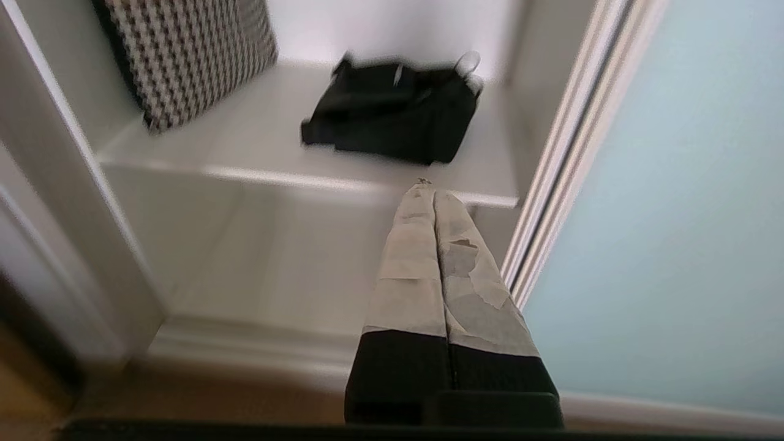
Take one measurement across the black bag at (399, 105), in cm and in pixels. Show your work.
Real size ≈ 27.7 cm
Edge pixels: (324, 93), (471, 117)
Apparent size = √((471 - 324)² + (117 - 93)²) = 149 px
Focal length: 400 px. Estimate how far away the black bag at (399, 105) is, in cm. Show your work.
Depth = focal length × real size / apparent size = 400 × 27.7 / 149 = 74.4 cm
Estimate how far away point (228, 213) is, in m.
1.130
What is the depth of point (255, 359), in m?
0.890
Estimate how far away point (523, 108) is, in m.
0.838
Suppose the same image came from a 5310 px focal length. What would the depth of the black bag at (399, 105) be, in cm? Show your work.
Depth = focal length × real size / apparent size = 5310 × 27.7 / 149 = 987.2 cm
